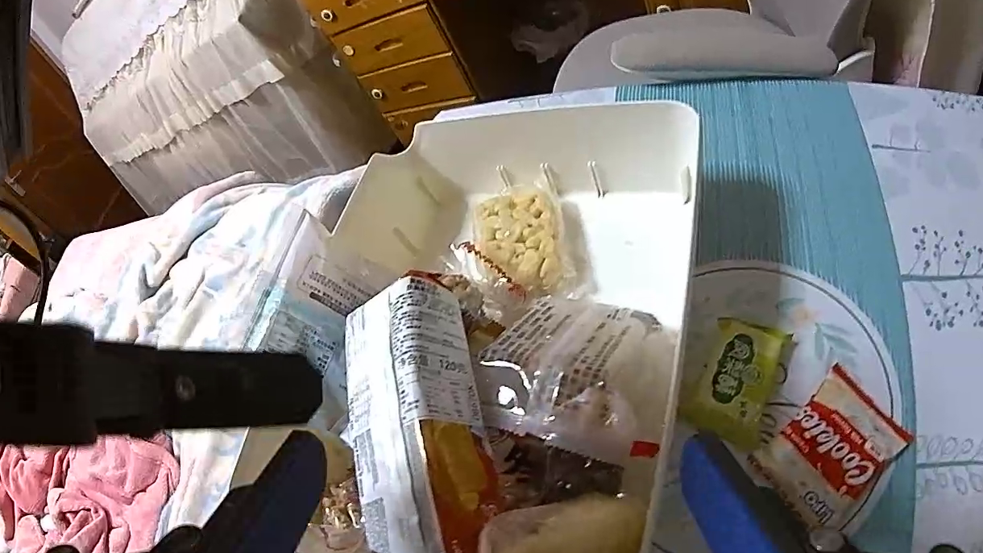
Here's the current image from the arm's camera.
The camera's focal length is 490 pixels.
Tell me the width of the pale snack seen at <516, 226> in the real world. 5.9 cm wide.
I want to know how far the packet seen at <830, 455> is from the wooden dresser seen at <400, 18>. That's roughly 121.6 cm.
Depth estimate for the packet seen at <830, 455>, please. The camera is 21.3 cm from the packet seen at <830, 455>.
